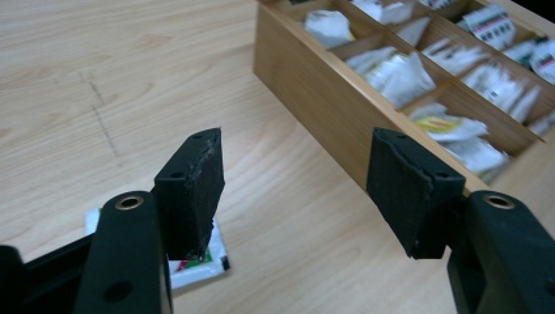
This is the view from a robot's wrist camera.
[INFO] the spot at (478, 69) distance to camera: 22 cm
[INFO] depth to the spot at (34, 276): 6 cm
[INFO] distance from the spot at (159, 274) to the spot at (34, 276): 3 cm
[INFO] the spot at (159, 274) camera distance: 5 cm
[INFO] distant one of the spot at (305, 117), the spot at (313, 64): The spot at (305, 117)
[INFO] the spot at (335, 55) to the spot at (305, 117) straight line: 6 cm
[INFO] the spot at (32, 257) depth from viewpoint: 18 cm
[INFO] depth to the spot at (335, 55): 22 cm
